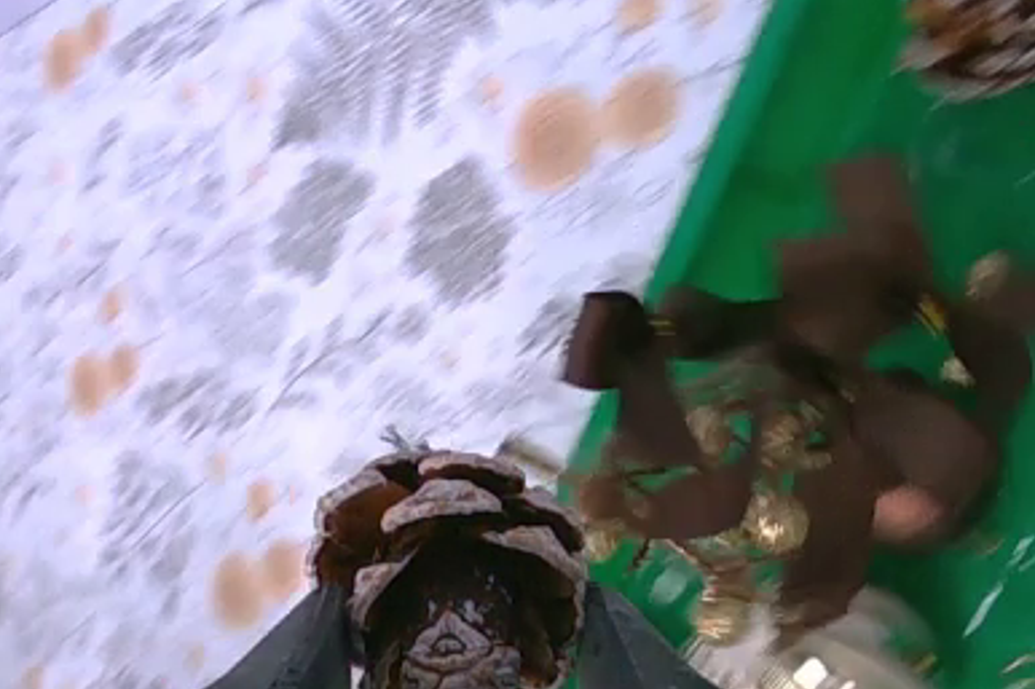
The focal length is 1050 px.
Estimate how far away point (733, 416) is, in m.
0.278
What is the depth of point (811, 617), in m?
0.291
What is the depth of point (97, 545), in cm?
64.2
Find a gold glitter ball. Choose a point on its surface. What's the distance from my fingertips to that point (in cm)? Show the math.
Where the fingertips would meet: at (459, 612), depth ≈ 14.9 cm
Gold glitter ball: at (773, 524), depth ≈ 28.2 cm
Forward = object depth − fingertip depth = 28.2 − 14.9 = 13.3 cm
Right of the fingertips ≈ 8.3 cm
Down from the fingertips ≈ -0.6 cm
Total distance = √(forward² + right² + down²) = √(13.3² + 8.3² + (-0.6)²) = 15.7 cm
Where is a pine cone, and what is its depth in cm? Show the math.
Position in the image: (457, 569)
Opposite edges: (347, 589), (583, 589)
Span in the image = 583 − 347 = 236 px
Real span ≈ 3.0 cm
Distance from the camera = focal length × real span ÷ span in the image = 1050 × 3.0 ÷ 236 = 13.3 cm
